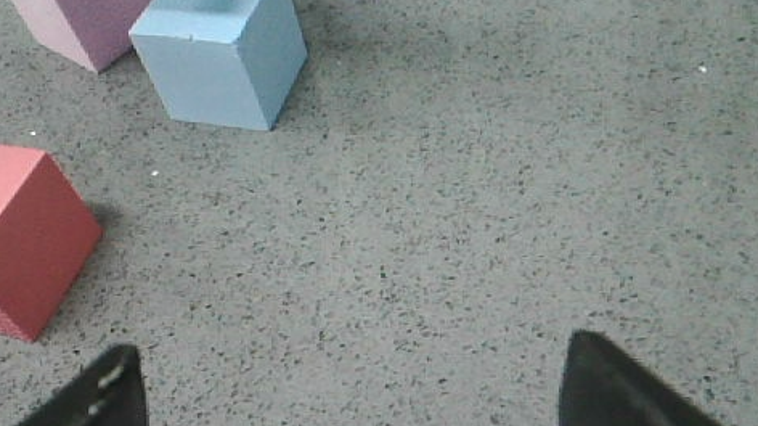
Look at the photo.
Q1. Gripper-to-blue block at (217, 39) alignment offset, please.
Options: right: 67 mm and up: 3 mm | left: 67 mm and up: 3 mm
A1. left: 67 mm and up: 3 mm

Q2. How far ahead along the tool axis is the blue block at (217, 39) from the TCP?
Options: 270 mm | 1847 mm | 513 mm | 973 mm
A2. 270 mm

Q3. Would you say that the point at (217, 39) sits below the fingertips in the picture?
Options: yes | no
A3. no

